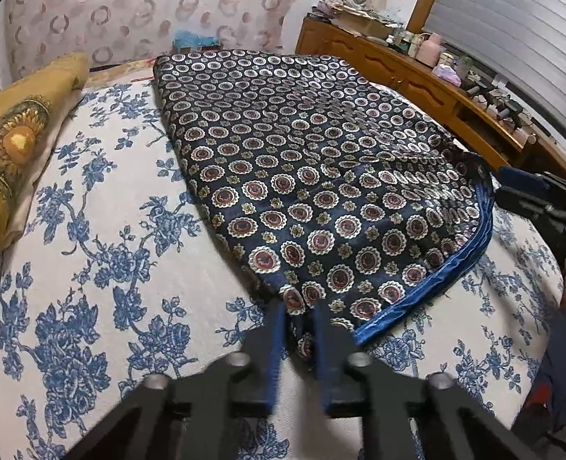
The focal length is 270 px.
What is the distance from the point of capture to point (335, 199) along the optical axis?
17.4 centimetres

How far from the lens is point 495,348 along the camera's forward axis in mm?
137

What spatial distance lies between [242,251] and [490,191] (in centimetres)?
26.2

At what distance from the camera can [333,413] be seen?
0.201ft

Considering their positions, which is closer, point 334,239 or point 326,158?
point 334,239

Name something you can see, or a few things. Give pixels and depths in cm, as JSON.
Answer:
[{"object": "floral bedsheet", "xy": [83, 279], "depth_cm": 11.5}, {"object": "dark patterned garment", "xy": [314, 192], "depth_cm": 17.6}]

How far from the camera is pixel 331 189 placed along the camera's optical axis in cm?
18.0

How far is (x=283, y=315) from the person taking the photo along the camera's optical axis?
10.6 cm

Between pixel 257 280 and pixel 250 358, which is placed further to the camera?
pixel 257 280

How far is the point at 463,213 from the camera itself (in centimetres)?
20.1

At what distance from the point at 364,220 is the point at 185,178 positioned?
125mm

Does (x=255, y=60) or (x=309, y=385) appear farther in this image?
(x=255, y=60)

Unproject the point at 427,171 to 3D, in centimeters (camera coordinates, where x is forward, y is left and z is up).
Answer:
(22.9, -13.9, 5.8)

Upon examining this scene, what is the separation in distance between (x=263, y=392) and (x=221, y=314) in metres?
0.07

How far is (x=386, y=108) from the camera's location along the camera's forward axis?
0.29 meters

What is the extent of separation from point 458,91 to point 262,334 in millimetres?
1496

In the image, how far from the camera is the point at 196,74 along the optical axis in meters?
0.26

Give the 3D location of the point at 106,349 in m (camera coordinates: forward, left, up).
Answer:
(0.098, 0.085, -0.055)
